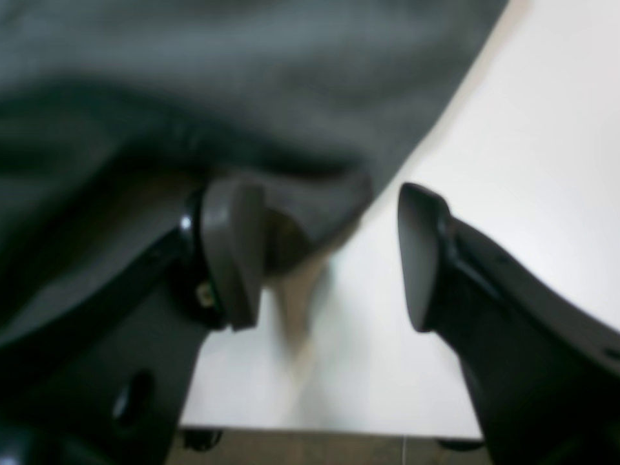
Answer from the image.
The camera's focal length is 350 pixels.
Tell me the distance from the viewpoint to the spot at pixel x=599, y=239.
About 0.138 m.
Not the pixel distance, the real one: how far is the spot at pixel x=121, y=39 from the spot at pixel x=606, y=194?
About 0.187 m.
Could you estimate how far the spot at pixel x=244, y=378 is from the camera?
About 0.133 m.
Determine whether the spot at pixel x=417, y=159 is positioned at a distance of less than 0.3 m from the camera. Write 1 for yes and 0 for no.
1
I need the depth offset of the spot at pixel x=479, y=225 relative to the spot at pixel x=121, y=39, please.
About 0.022 m.
Check: the spot at pixel x=520, y=116 nearer than 0.07 m to camera? Write 1 for yes and 0 for no.
0
Range to the spot at pixel x=606, y=194?
About 0.137 m.
